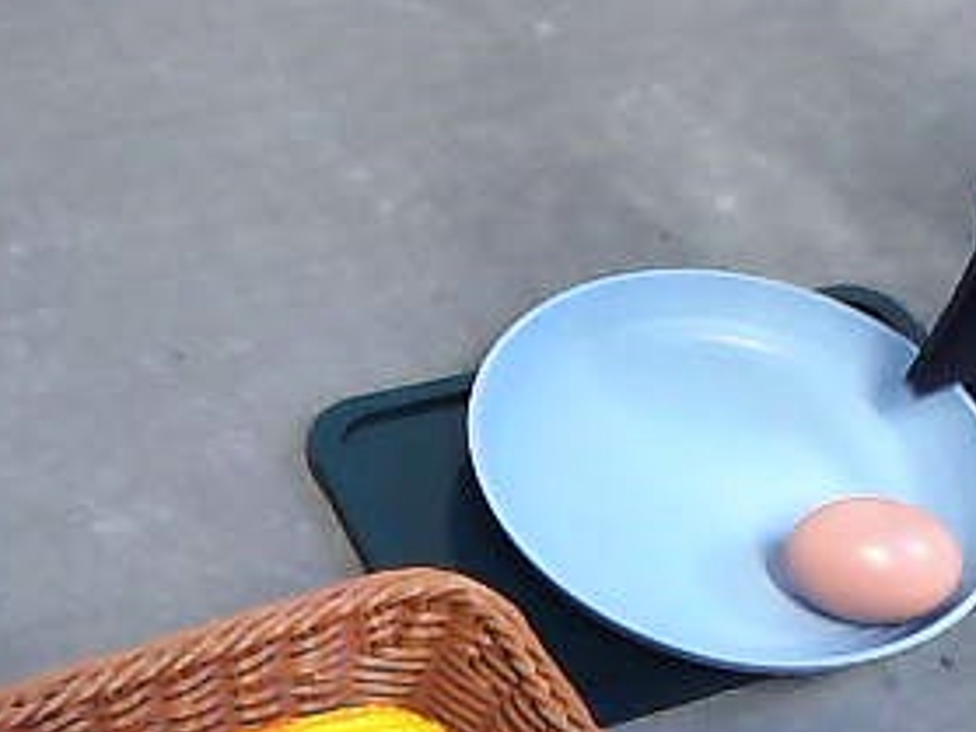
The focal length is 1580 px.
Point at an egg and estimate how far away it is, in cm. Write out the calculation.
Position in the image: (865, 555)
Opposite edges: (778, 560), (960, 560)
Apparent span = 960 - 778 = 182 px
Real span ≈ 6.1 cm
Distance = focal length · real span / apparent span = 1580 · 6.1 / 182 = 53.0 cm
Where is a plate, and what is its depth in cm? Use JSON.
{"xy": [662, 415], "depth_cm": 63.1}
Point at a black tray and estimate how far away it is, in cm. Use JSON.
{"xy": [390, 464], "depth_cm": 60.1}
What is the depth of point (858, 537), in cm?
54.8
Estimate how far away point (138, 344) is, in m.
0.634
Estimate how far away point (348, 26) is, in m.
0.789
